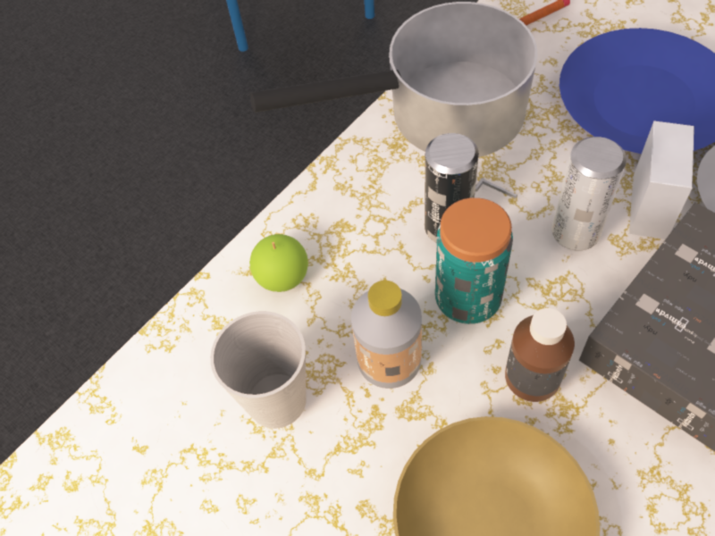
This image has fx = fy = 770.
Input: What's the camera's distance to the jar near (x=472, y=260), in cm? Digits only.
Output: 70.8
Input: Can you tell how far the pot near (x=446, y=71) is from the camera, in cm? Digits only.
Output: 100.5
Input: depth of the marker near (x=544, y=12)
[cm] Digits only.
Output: 104.2
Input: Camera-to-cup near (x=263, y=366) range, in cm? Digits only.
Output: 77.8
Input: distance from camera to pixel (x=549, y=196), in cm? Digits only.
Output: 89.4
